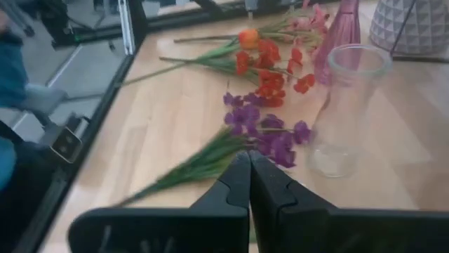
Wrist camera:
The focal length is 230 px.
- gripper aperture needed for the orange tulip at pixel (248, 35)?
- about 4.2 cm
